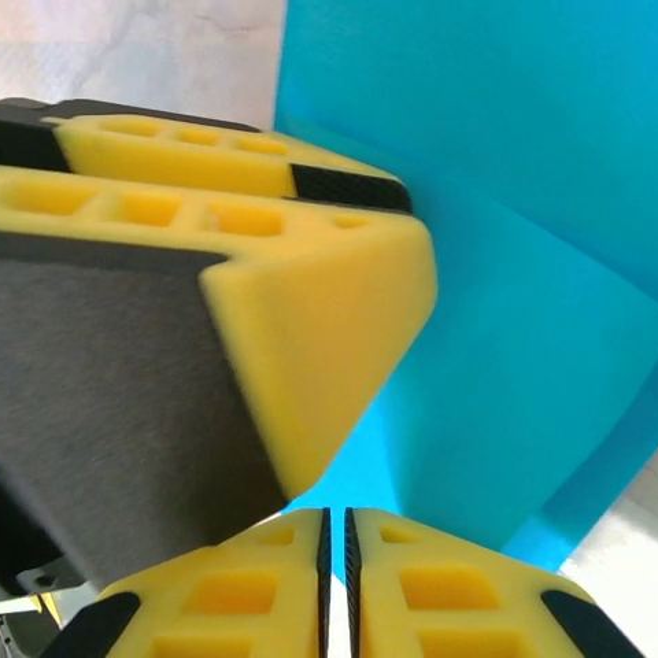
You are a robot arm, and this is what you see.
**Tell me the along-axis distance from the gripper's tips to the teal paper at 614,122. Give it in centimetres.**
1.0 cm.

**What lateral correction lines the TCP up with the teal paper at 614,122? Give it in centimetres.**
3.7 cm right.

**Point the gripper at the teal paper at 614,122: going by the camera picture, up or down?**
Up.

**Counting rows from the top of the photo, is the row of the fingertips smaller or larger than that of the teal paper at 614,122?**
Larger.

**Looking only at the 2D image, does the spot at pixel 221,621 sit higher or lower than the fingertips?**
Lower.

